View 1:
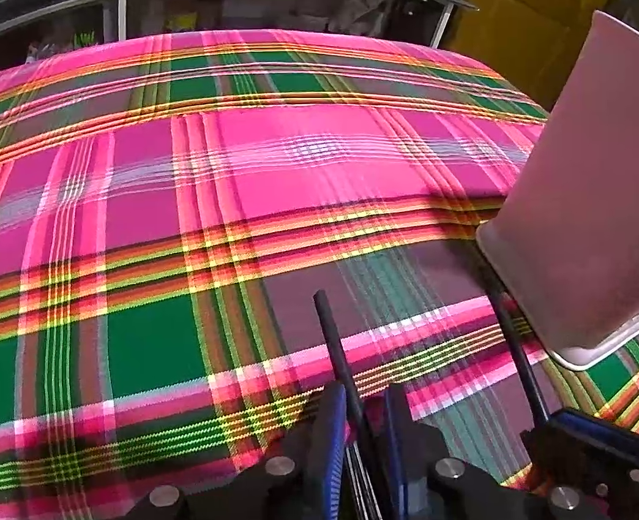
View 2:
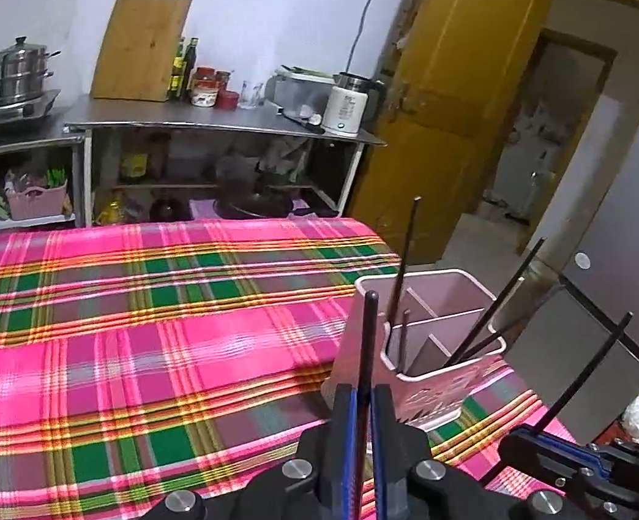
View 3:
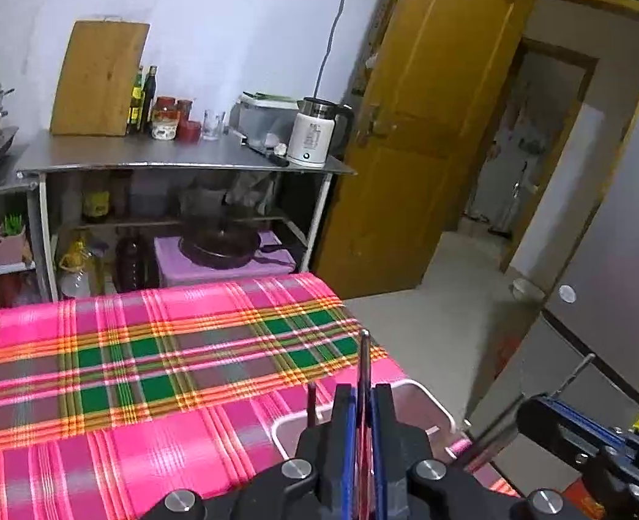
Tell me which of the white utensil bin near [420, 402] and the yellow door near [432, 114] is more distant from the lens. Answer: The yellow door.
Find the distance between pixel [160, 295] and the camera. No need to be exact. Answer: About 566 mm.
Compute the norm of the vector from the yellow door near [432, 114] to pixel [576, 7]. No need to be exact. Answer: About 2120 mm.
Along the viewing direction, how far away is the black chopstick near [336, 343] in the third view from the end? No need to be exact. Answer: About 139 mm.
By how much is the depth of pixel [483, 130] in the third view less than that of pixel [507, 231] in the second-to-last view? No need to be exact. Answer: 1557 mm.
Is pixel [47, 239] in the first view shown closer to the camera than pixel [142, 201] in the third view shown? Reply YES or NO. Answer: YES.
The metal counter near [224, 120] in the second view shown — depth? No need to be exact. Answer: About 1213 mm.
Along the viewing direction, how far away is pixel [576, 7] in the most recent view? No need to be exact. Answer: About 2004 mm.
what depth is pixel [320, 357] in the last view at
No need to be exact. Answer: About 527 mm.
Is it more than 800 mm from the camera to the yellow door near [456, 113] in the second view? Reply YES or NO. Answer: YES.
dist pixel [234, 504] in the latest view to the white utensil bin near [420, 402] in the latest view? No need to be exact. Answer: About 285 mm.
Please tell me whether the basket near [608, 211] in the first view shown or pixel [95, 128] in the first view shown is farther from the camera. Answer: Pixel [95, 128] in the first view shown.
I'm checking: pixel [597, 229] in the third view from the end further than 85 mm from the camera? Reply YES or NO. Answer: YES.
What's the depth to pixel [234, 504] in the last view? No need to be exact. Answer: About 68 mm.
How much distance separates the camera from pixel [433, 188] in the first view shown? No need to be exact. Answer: About 213 mm.
